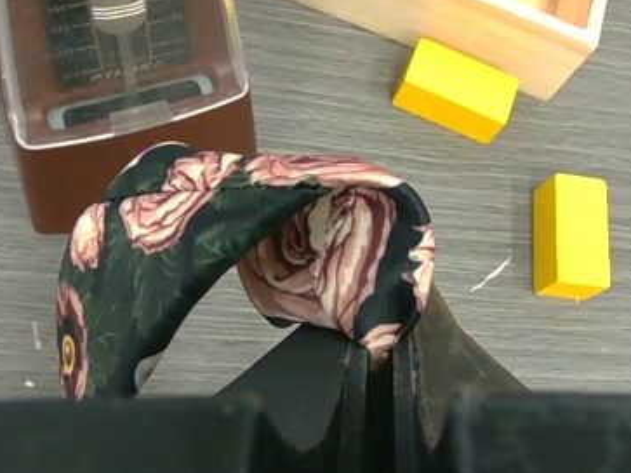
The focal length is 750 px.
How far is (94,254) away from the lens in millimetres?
129

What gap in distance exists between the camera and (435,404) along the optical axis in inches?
3.11

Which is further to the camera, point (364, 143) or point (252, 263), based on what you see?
point (364, 143)

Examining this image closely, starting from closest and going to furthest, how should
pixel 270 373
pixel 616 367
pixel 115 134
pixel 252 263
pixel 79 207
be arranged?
pixel 270 373 → pixel 252 263 → pixel 115 134 → pixel 79 207 → pixel 616 367

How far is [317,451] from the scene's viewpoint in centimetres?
6.2

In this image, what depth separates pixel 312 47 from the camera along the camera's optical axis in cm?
35.1

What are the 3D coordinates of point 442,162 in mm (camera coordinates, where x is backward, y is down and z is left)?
(-344, -34, -60)

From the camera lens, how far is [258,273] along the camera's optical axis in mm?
119

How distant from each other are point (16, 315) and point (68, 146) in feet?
0.261

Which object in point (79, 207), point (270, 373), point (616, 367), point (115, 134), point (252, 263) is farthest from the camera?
point (616, 367)

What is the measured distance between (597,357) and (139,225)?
0.855 feet

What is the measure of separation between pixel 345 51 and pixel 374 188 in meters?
0.257

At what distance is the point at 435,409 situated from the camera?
0.253 feet

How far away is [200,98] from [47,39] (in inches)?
2.20

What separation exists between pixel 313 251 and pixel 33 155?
17.0 cm

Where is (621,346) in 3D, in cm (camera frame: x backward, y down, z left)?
(-33.1, 5.0, -13.9)

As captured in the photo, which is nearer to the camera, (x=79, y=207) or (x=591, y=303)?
(x=79, y=207)

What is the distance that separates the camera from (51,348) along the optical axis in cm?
29.5

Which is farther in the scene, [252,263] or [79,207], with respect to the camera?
[79,207]

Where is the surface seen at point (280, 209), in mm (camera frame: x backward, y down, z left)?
(-113, -4, 5)

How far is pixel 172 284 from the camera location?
0.121 m

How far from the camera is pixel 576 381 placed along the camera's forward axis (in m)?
0.323

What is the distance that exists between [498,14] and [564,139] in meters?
0.078
